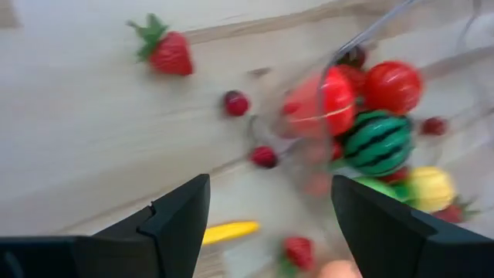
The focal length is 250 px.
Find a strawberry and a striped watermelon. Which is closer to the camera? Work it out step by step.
Strawberry: at (165, 51), depth ≈ 17.6 cm
Striped watermelon: at (378, 146), depth ≈ 20.7 cm
Depths: 17.6 < 20.7
Answer: strawberry
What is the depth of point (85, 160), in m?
0.183
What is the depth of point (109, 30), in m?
0.188
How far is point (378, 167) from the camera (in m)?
0.211
